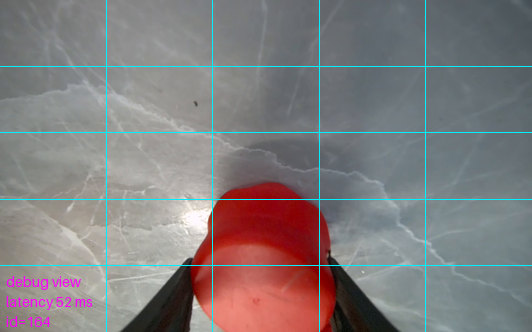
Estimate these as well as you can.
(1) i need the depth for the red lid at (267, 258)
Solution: Roughly 7.3 centimeters
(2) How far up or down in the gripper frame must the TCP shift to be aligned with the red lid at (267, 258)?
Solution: 2.4 centimeters up
